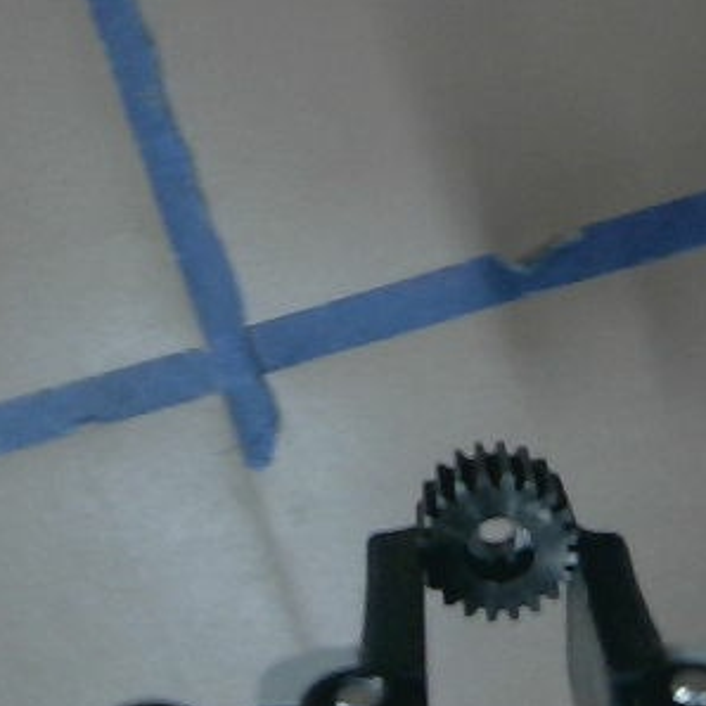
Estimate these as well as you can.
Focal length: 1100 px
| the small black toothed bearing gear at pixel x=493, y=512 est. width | 0.022 metres. |
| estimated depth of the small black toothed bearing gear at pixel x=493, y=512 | 0.155 metres. |
